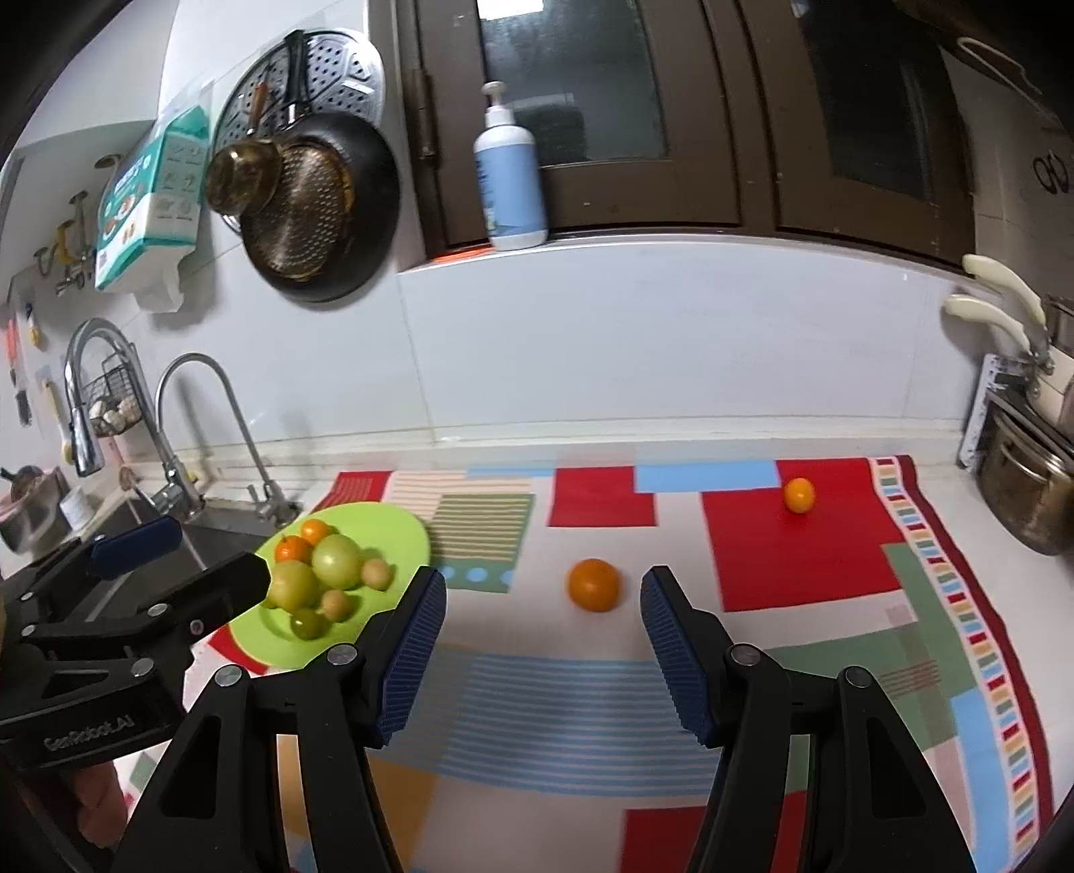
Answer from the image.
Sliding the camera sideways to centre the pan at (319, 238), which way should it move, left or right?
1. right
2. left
2. left
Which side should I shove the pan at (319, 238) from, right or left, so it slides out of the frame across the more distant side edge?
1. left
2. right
1. left
